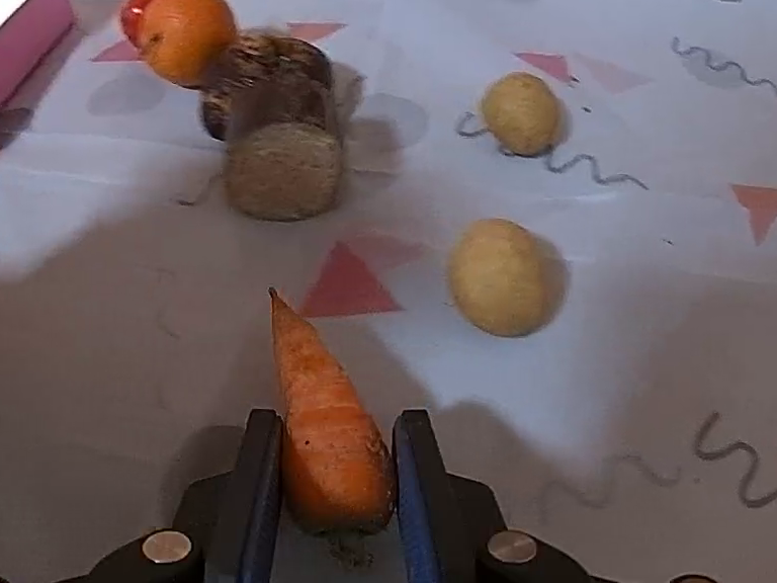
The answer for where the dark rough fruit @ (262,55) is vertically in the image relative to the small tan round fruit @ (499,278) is up.
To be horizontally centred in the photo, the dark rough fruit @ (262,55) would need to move right.
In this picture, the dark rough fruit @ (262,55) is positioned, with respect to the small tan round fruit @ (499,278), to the left.
